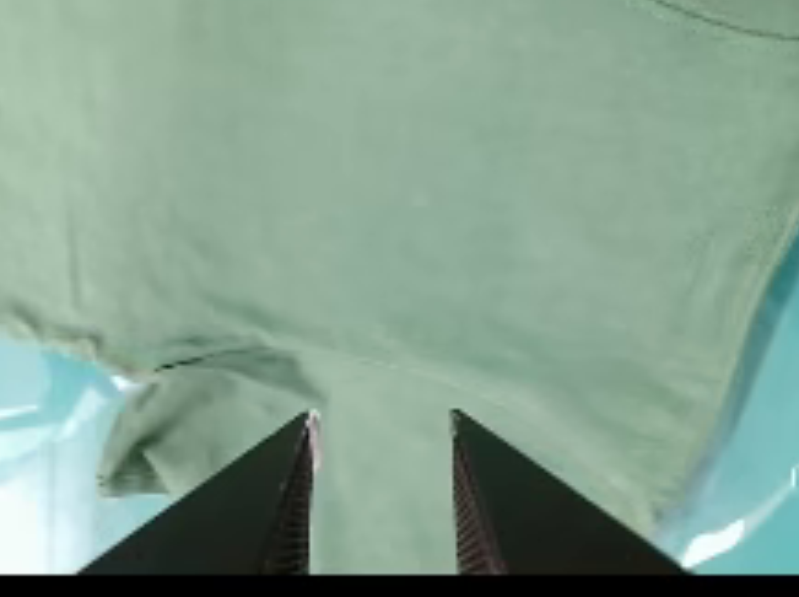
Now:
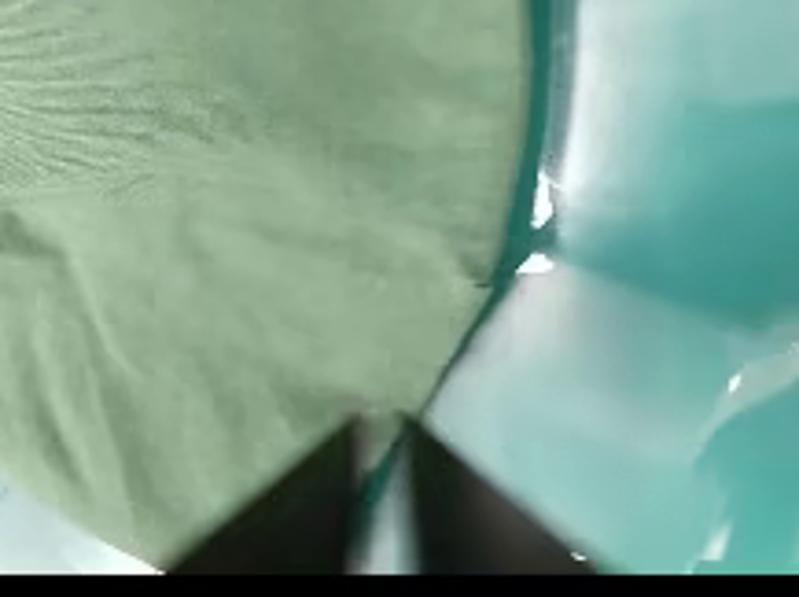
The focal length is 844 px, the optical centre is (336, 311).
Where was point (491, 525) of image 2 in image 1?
on the gripper
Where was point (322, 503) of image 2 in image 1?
on the gripper
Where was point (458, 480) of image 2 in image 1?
on the gripper
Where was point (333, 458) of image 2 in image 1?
on the gripper
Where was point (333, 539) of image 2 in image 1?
on the gripper
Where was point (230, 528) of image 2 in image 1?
on the gripper
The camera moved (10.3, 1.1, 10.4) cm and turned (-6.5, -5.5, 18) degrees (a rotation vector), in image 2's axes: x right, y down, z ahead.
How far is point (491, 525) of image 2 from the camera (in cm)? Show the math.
In image 1: it moves with the camera, so can't triangulate
Estimated depth ≈ 11.6 cm
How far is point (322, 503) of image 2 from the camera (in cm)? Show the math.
In image 1: it moves with the camera, so can't triangulate
Estimated depth ≈ 12.5 cm
